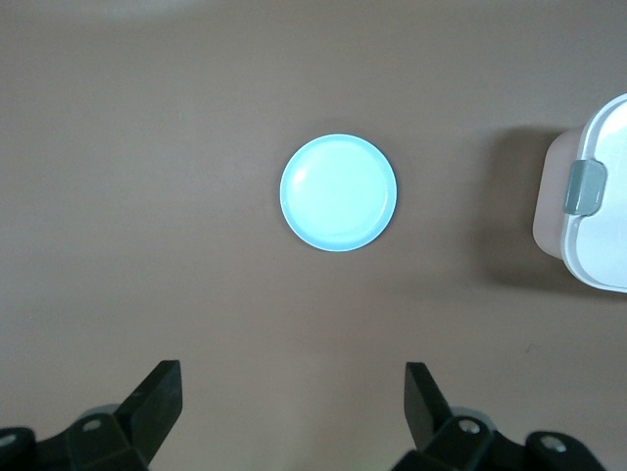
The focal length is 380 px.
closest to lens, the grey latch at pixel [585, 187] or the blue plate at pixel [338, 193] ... the grey latch
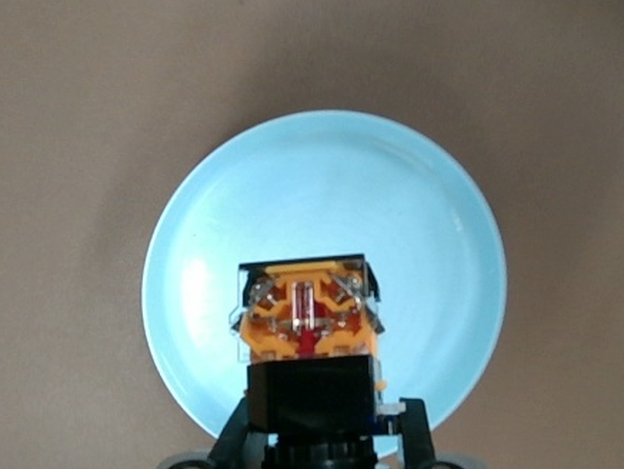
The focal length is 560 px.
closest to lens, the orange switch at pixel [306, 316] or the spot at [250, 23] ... the orange switch at pixel [306, 316]
